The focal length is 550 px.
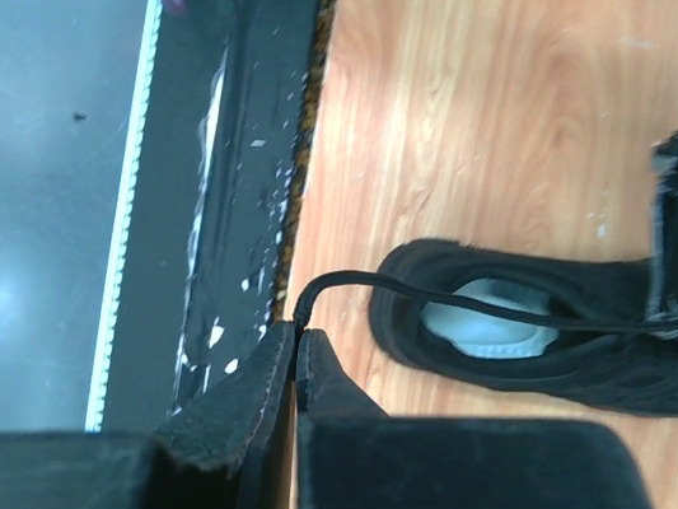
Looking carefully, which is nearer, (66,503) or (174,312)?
(66,503)

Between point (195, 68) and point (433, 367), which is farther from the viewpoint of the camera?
point (195, 68)

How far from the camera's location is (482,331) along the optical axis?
0.34 meters

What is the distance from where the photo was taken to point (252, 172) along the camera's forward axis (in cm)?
40.7

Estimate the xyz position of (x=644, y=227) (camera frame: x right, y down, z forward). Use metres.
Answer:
(0.212, -0.019, 0.385)

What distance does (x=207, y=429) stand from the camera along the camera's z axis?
0.254ft

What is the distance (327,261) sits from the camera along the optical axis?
40.1cm

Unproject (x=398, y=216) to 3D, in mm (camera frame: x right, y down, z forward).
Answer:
(43, -27, 398)

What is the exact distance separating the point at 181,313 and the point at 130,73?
0.19m

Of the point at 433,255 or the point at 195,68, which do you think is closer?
the point at 433,255

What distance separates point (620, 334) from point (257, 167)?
0.26 metres

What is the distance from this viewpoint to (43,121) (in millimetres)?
417

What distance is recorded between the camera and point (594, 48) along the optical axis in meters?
0.39

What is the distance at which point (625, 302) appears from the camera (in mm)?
291

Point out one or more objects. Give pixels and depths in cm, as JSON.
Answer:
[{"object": "insole", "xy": [494, 330], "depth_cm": 33.9}]

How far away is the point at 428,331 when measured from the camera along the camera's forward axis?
285 millimetres

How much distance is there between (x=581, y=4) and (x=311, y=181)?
227mm

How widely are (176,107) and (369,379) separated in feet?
0.81
